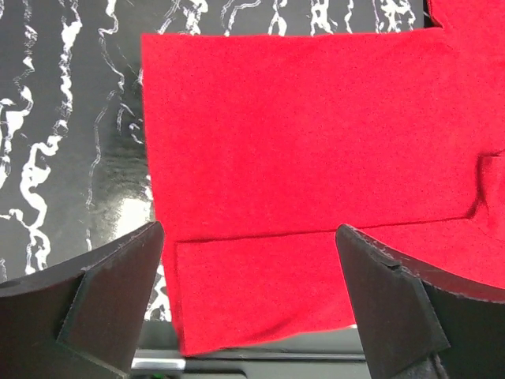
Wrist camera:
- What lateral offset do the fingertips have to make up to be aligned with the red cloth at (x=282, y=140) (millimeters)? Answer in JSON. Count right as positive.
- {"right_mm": 36}
